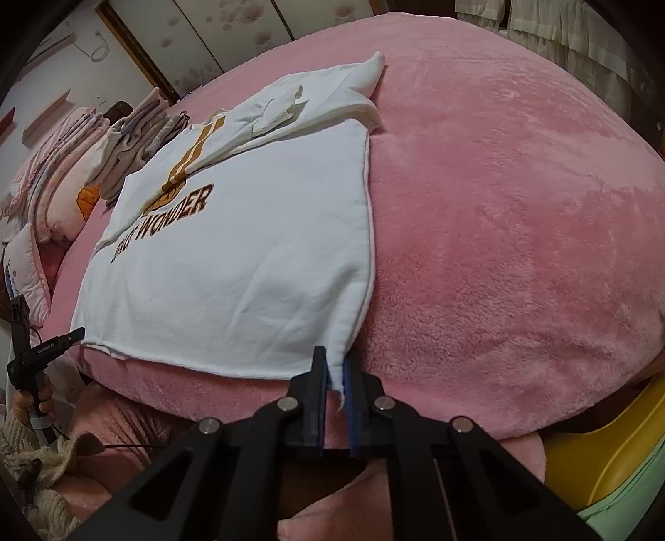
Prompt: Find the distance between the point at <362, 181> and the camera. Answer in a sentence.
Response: I'd say 0.140 m.

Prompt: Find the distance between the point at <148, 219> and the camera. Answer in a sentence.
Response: I'd say 0.239 m.

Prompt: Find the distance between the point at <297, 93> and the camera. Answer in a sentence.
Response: I'd say 0.245 m.

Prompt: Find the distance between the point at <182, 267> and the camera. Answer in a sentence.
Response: I'd say 0.167 m.

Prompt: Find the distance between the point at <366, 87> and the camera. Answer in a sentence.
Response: I'd say 0.184 m.

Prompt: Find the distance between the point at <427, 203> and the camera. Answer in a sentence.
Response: I'd say 0.123 m.

